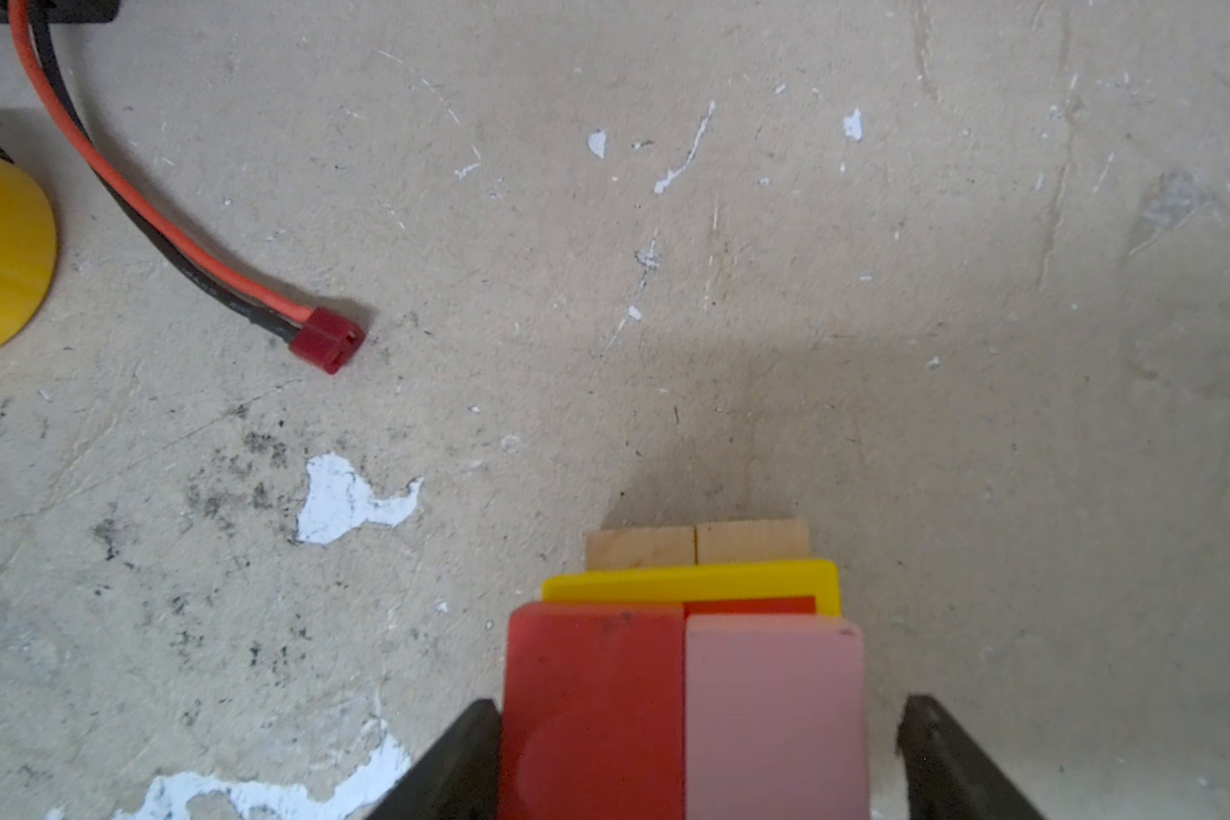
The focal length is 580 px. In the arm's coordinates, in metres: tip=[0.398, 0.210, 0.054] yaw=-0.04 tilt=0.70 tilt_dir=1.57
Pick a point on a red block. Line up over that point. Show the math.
Red block: pixel (590, 783)
Spot straight below the gripper: (693, 734)
Error right in the picture: about -0.016 m
Error up in the picture: about -0.006 m
Picture right, in the arm's axes = (cos(yaw), sin(yaw)) = (cos(-0.04), sin(-0.04)) = (0.999, -0.040)
Picture up, in the arm's axes = (-sin(yaw), cos(yaw)) = (0.040, 0.999)
Move = error right * picture right + error up * picture up = -0.016 * (0.999, -0.040) + (-0.006) * (0.040, 0.999) = (-0.016, -0.005) m
Goal = tip + move = (0.398, 0.210) + (-0.016, -0.005) = (0.382, 0.205) m
Length of the move = sqrt((-0.016)^2 + (-0.005)^2) = 0.017 m
Lined up before the move (within 0.02 m)? 0.017 < 0.02, so yes
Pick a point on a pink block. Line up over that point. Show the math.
Pink block: pixel (777, 783)
Spot straight below the gripper: (693, 734)
Error right in the picture: about 0.013 m
Error up in the picture: about -0.005 m
Picture right, in the arm's axes = (cos(yaw), sin(yaw)) = (cos(-0.04), sin(-0.04)) = (0.999, -0.040)
Picture up, in the arm's axes = (-sin(yaw), cos(yaw)) = (0.040, 0.999)
Move = error right * picture right + error up * picture up = 0.013 * (0.999, -0.040) + (-0.005) * (0.040, 0.999) = (0.013, -0.006) m
Goal = tip + move = (0.398, 0.210) + (0.013, -0.006) = (0.411, 0.204) m
Length of the move = sqrt(0.013^2 + (-0.006)^2) = 0.014 m
Lined up before the move (within 0.02 m)? 0.014 < 0.02, so yes
